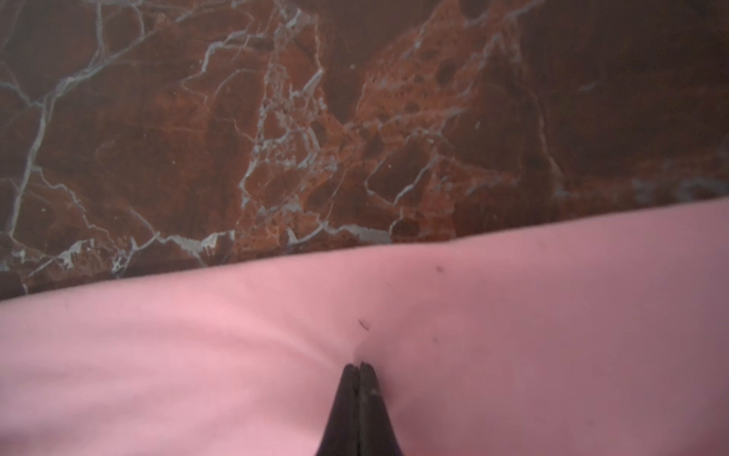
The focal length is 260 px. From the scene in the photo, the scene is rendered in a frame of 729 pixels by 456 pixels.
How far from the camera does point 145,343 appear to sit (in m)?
0.122

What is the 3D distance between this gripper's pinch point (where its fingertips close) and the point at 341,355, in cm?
0.8

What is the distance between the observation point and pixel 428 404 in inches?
3.55

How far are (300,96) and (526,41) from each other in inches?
3.44

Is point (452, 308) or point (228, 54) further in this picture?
point (228, 54)

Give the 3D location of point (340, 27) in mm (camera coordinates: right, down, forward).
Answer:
(-6, -80, 108)

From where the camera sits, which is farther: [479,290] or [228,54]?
[228,54]

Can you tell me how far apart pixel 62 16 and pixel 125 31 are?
5.3cm

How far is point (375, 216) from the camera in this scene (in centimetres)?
10.2

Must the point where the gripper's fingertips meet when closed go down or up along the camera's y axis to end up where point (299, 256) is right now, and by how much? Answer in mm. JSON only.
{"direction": "up", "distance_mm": 40}

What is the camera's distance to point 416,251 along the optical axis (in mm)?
96

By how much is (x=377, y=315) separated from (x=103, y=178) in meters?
0.161

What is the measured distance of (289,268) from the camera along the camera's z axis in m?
0.108

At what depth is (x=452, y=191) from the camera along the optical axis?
9.5 cm

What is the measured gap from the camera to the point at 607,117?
84 mm

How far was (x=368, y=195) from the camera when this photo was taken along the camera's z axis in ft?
0.338

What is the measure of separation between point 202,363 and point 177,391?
17mm

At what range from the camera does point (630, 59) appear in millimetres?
83

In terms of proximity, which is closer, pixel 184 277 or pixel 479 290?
pixel 479 290

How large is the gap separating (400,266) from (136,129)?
0.150 m

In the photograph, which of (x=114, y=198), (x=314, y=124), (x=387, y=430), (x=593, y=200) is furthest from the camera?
(x=114, y=198)

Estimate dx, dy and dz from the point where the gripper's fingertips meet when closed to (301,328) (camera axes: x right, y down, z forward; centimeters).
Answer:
(-2.1, -1.3, 1.0)

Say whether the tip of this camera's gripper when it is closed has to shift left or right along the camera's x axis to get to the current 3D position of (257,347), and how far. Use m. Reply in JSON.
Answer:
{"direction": "left", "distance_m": 0.040}

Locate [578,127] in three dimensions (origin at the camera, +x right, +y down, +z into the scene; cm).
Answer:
(7.5, -3.2, 8.6)

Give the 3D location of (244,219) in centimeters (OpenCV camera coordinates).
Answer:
(-5.0, -0.4, 11.7)

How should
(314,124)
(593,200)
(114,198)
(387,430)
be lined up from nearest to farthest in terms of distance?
1. (387,430)
2. (593,200)
3. (314,124)
4. (114,198)
